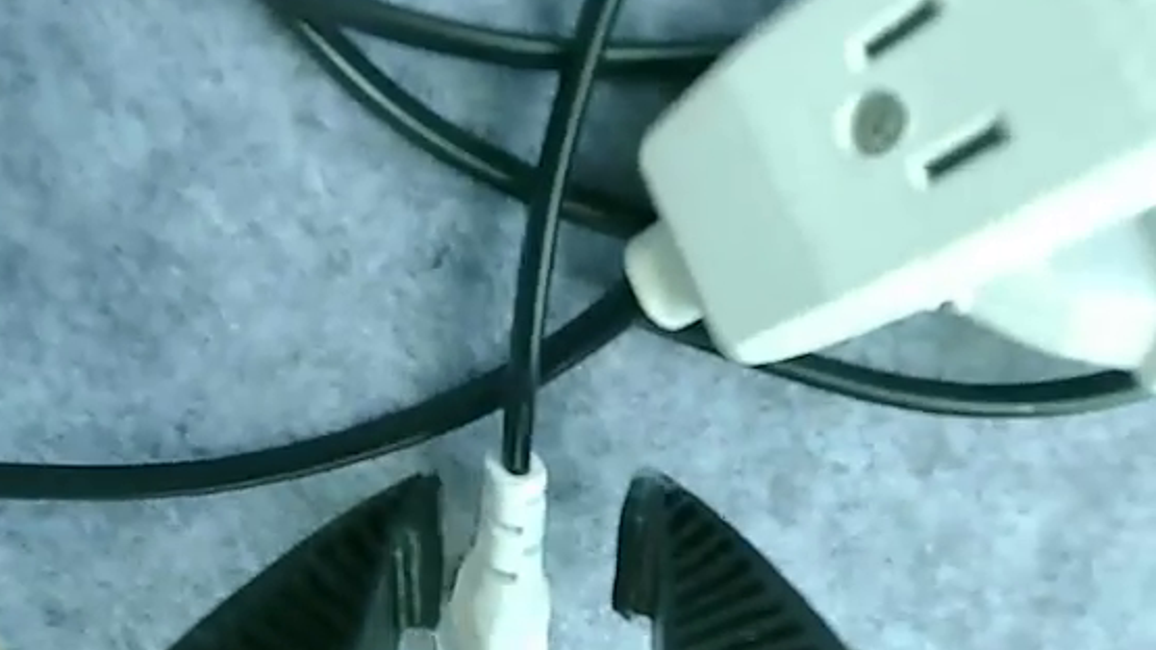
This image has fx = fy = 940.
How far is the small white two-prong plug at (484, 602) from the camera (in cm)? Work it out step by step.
Physical span ≈ 1.4 cm
Endpoints: (447, 604), (551, 599)
Span in the image = √((551 - 447)² + (604 - 599)²) = 104 px
Distance = focal length × physical span / span in the image = 940 × 1.4 / 104 = 12.7 cm
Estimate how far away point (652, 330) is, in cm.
12.0
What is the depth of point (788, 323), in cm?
9.0
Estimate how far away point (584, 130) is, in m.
0.11
